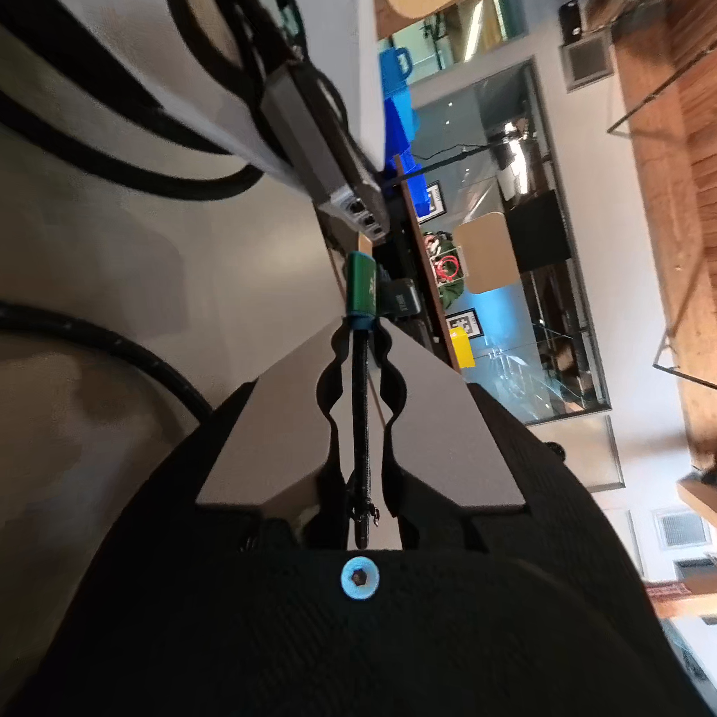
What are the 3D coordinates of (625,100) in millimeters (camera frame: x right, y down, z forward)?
(2523, -2426, 2994)

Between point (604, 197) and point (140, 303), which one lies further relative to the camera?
point (604, 197)

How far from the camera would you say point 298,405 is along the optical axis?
0.290 feet

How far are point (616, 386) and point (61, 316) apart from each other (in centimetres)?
458.0

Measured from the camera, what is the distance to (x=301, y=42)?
90mm

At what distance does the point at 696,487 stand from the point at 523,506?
16.897ft

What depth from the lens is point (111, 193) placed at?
126mm

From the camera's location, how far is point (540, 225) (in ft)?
4.50

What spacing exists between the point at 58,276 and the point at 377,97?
116mm

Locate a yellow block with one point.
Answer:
[463, 347]

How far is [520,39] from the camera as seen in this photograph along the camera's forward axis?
10.046 ft

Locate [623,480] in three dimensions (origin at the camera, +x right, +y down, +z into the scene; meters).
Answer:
(3.071, 1.403, 3.800)

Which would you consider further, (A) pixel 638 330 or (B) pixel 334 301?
(A) pixel 638 330

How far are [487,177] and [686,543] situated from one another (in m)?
4.75

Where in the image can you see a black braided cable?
(361, 402)

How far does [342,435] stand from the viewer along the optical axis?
29.6cm

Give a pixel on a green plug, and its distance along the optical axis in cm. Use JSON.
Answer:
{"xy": [362, 283], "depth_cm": 13.8}

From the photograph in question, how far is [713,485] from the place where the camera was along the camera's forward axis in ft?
11.37

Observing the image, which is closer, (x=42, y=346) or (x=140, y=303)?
(x=42, y=346)

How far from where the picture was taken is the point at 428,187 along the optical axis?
2.44 meters
